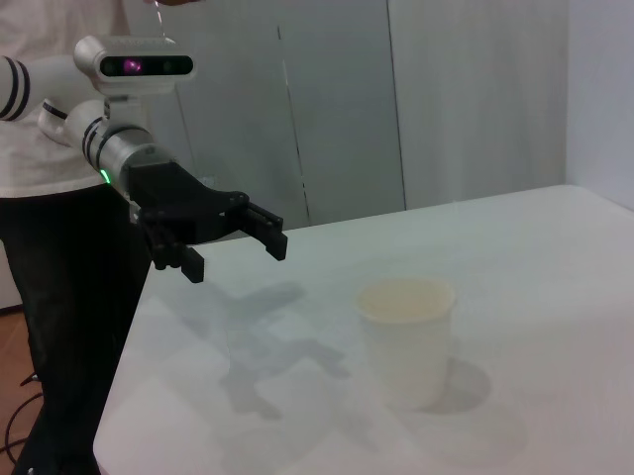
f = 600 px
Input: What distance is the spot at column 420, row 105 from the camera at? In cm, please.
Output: 170.9 cm or so.
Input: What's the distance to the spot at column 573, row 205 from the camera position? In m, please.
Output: About 0.803 m from the camera.
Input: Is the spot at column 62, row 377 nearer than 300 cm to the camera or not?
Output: yes
